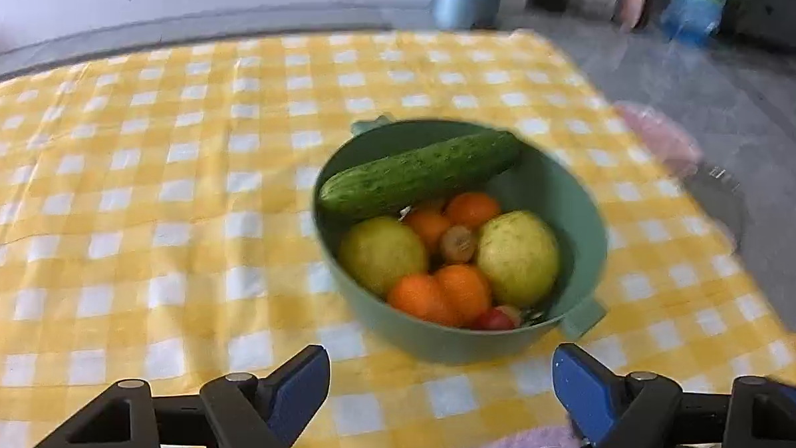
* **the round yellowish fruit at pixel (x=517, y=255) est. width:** 5 cm
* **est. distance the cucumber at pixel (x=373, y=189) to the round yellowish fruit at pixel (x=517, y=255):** 10 cm
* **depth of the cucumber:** 31 cm
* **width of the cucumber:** 3 cm
